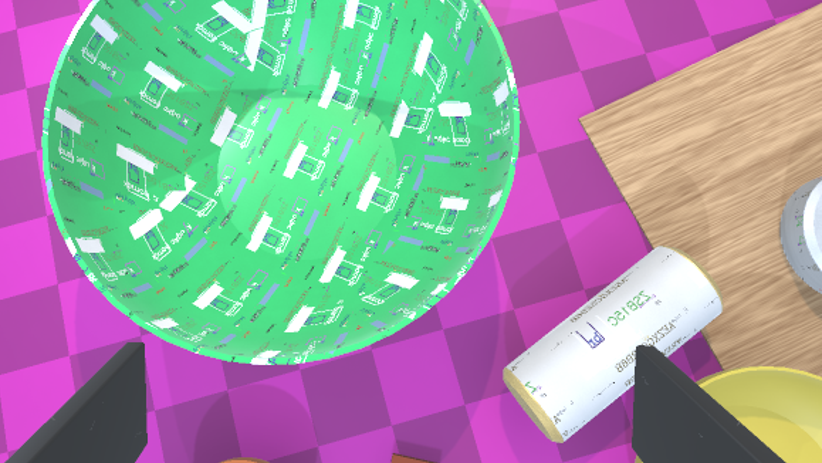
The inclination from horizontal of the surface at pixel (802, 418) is 33 deg.
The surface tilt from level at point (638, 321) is 9 deg.
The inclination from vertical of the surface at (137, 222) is 27 deg.
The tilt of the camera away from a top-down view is 8 deg.
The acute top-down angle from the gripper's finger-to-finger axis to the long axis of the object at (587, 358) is 37 deg.
